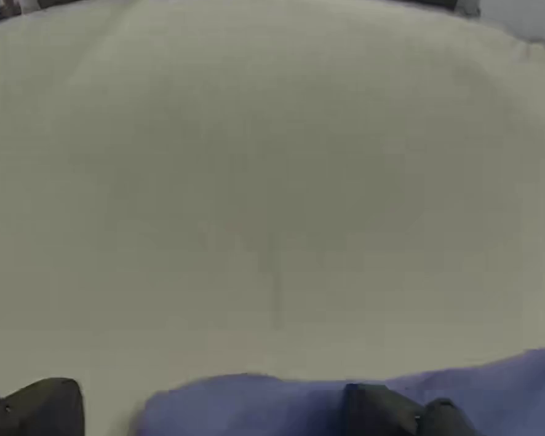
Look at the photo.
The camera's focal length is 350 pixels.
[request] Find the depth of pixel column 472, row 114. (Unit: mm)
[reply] approximately 291mm
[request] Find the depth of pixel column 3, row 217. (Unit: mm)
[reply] approximately 171mm
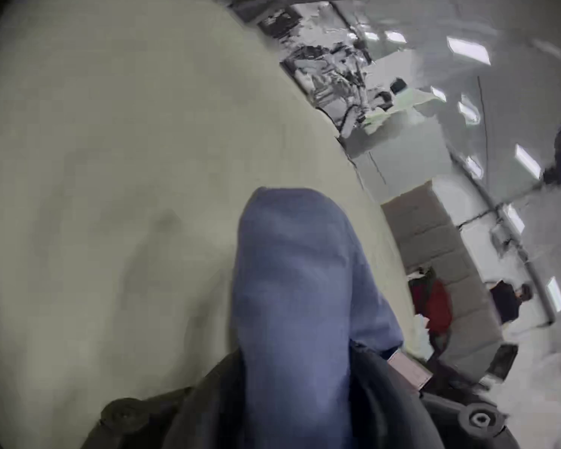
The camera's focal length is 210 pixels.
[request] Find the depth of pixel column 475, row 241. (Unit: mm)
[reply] approximately 4164mm
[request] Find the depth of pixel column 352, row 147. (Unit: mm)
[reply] approximately 3179mm
